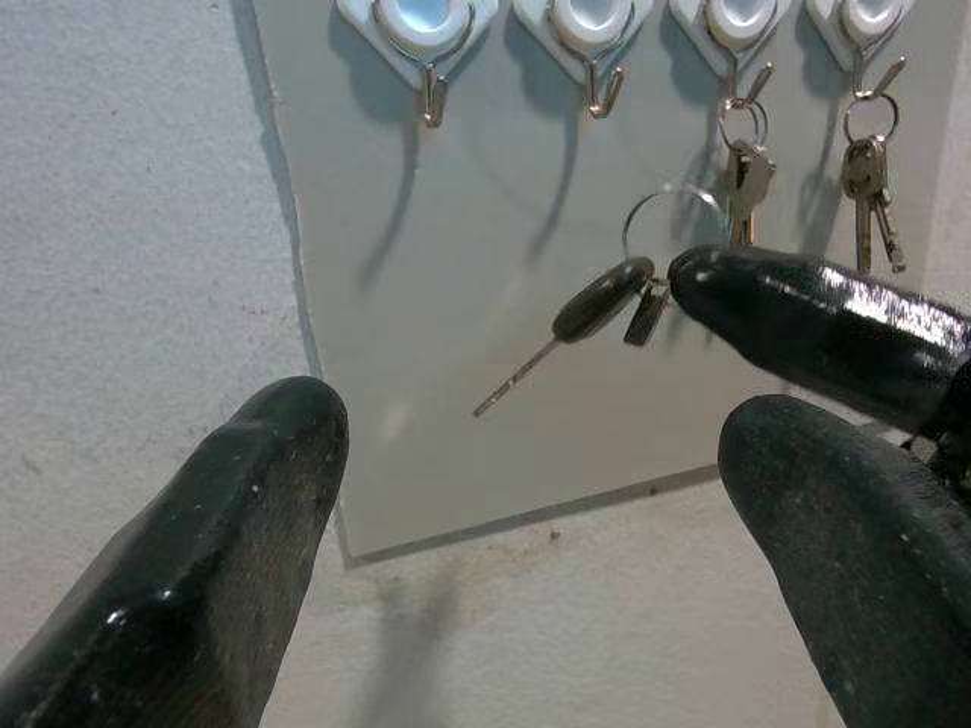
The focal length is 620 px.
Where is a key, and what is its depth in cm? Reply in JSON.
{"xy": [750, 166], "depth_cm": 24.4}
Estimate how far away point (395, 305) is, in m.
0.234
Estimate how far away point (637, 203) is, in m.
0.250
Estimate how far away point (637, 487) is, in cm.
30.0
